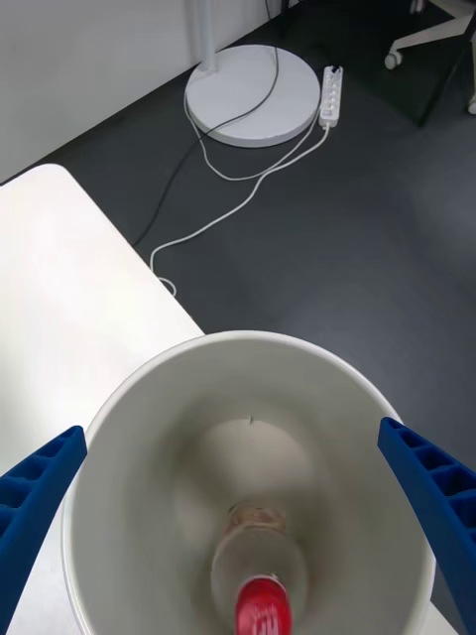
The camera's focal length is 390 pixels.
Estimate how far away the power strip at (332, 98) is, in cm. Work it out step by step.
Real size ≈ 7.8 cm
Endpoints: (321, 97), (340, 99)
Size in the image = √((340 − 321)² + (99 − 97)²) = 19 px
Depth = focal length × real size ÷ size in the image = 390 × 7.8 ÷ 19 = 160.1 cm
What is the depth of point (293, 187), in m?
1.490
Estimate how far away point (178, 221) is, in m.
1.454
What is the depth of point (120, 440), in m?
0.270
